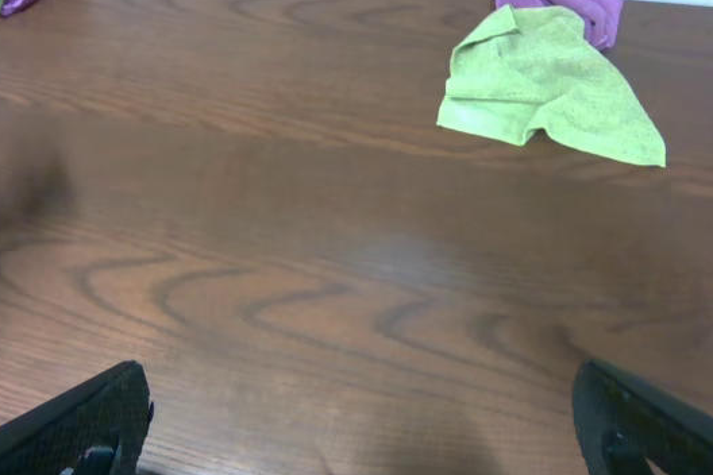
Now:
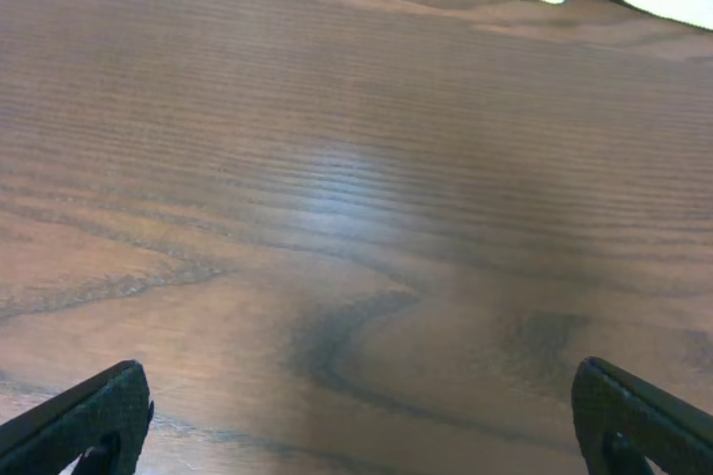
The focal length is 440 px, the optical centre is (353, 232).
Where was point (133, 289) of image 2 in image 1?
[313, 294]
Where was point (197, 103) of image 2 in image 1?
[334, 211]
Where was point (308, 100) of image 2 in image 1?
[384, 209]
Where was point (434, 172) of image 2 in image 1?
[442, 245]
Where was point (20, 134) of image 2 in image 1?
[262, 227]
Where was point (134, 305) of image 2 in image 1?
[314, 301]
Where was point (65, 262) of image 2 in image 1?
[287, 282]
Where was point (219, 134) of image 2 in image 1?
[344, 226]
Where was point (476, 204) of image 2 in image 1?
[461, 261]
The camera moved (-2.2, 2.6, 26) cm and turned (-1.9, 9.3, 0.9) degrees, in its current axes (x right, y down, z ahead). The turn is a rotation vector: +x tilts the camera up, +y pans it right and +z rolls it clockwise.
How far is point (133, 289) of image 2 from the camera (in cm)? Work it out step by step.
Same point in image 1: (313, 294)
Lens distortion: small
Corrected for the turn = (313, 294) rotated by (1.9, -9.3, -0.9) degrees = (240, 282)
Parallax in x = 240 - 133 = 107 px
Pixels from centre = 240 - 353 = -113 px
Depth = (focal length × move right - pixels from centre × move ahead) / parallax = (440 × (-2.2) - (-113) × 26) / 107 = (-968 - (-2938)) / 107 = 1970 / 107 = 18.4 cm
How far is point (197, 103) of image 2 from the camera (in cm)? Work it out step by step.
Same point in image 1: (334, 211)
Lens distortion: small
Corrected for the turn = (334, 211) rotated by (1.9, -9.3, -0.9) degrees = (261, 197)
Parallax in y = 197 - 103 = 94 px
Pixels from centre = 197 - 232 = -35 px
Depth = (focal length × move down - pixels from centre × move ahead) / parallax = (440 × 2.6 - (-35) × 26) / 94 = (1144 - (-910)) / 94 = 2054 / 94 = 21.9 cm
